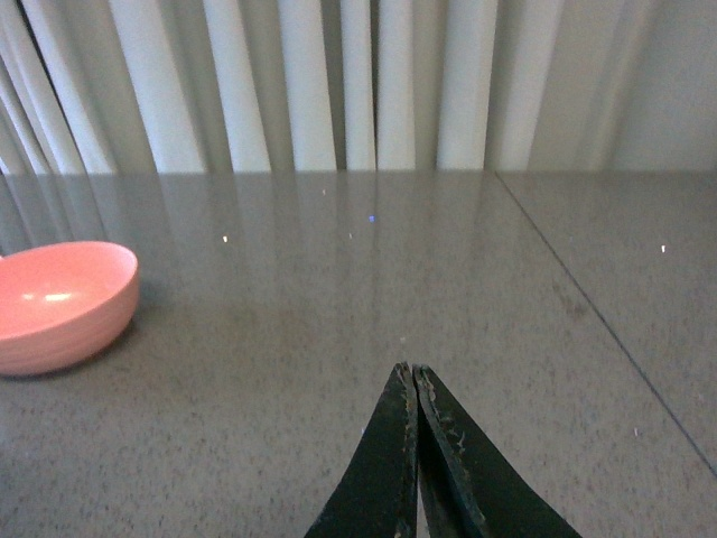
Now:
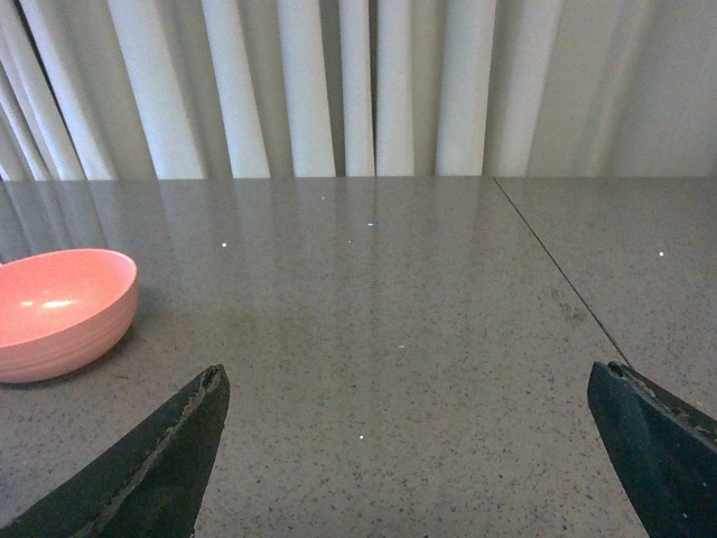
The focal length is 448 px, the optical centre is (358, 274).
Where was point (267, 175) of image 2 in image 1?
[267, 169]
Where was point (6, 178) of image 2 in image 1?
[6, 172]
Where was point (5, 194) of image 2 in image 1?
[5, 188]
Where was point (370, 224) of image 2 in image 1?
[371, 218]
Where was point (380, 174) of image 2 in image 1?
[381, 168]
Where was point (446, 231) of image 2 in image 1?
[447, 225]
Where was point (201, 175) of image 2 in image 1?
[201, 169]
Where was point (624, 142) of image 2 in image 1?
[626, 137]
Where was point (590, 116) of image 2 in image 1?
[592, 110]
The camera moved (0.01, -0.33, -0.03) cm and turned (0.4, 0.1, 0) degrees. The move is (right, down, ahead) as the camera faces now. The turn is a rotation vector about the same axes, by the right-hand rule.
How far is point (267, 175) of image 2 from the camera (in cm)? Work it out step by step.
Match in image 1: (267, 169)
Lens distortion: small
Without the rotation = (267, 169) rotated by (-0.4, -0.1, 0) degrees = (266, 172)
Shift in y = 172 - 175 = -3 px, too small to triangulate
Depth by eye ≈ 72.3 cm
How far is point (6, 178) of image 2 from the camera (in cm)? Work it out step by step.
Match in image 1: (6, 172)
Lens distortion: small
Without the rotation = (6, 172) rotated by (-0.4, -0.1, 0) degrees = (5, 175)
Shift in y = 175 - 178 = -3 px, too small to triangulate
Depth by eye ≈ 72.4 cm
